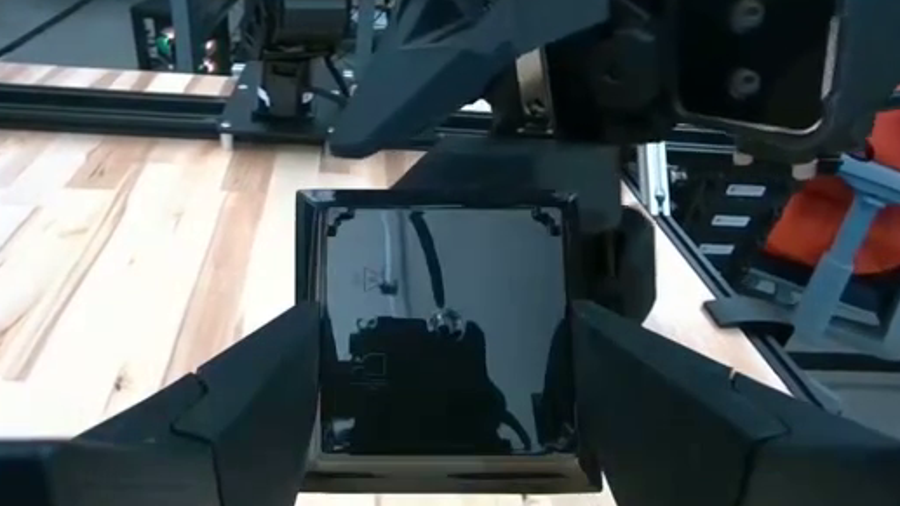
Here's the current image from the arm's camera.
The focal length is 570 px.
Euclidean distance to the square glossy black mini plate at (443, 332) from fingertips (cm): 0.8
